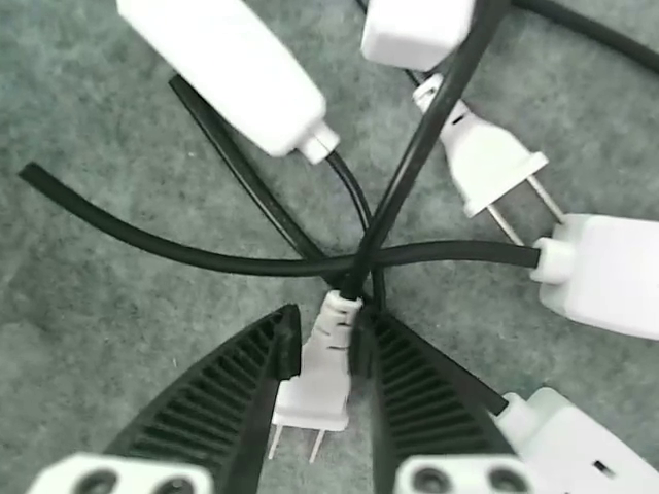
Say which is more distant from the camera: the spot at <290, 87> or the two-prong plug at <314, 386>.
The two-prong plug at <314, 386>.

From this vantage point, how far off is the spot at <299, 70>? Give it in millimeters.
109 mm.

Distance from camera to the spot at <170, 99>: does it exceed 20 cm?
No.

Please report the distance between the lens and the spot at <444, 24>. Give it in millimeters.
100 mm.

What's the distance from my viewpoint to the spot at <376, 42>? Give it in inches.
4.3 in.

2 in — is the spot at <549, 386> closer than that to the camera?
No.

